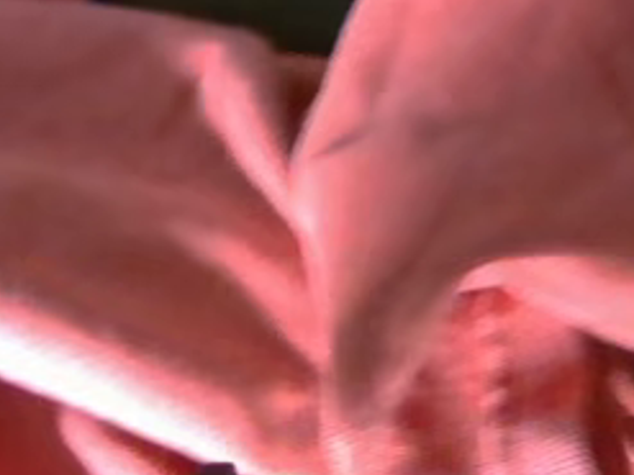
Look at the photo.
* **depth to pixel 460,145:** 0.113 m
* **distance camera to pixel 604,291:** 0.114 m
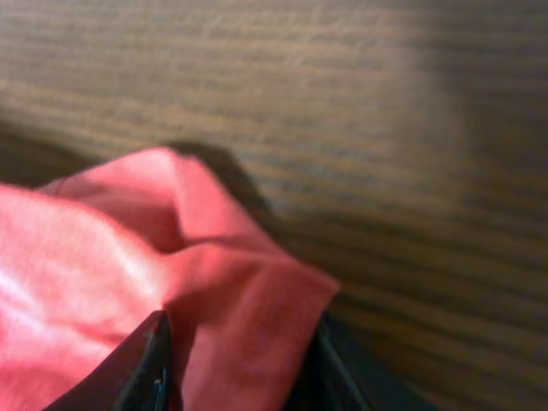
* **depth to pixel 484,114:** 0.104 m
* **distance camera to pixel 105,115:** 0.128 m
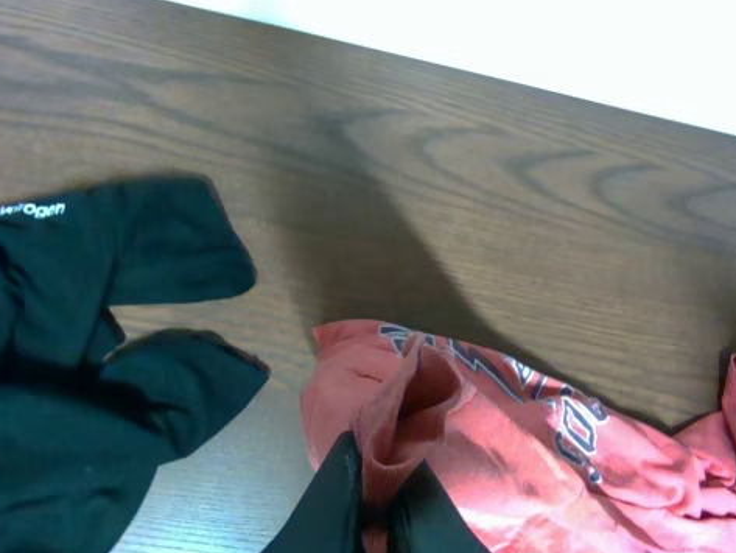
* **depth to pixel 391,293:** 0.470 m
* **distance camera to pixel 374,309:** 0.464 m
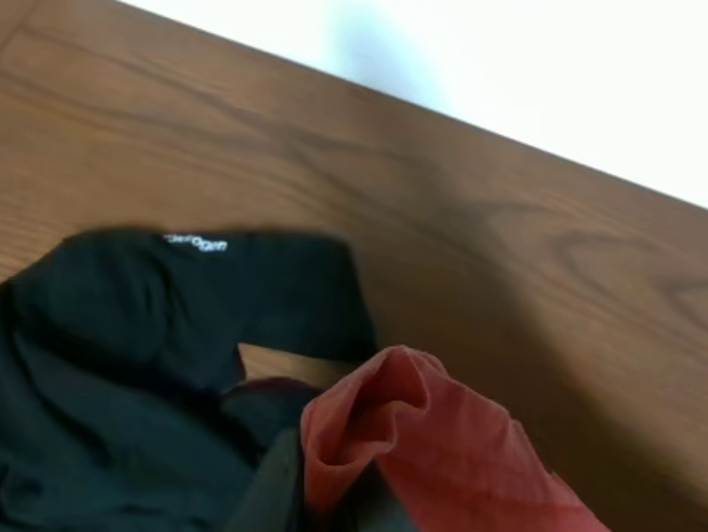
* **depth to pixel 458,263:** 0.545 m
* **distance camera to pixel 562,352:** 0.525 m
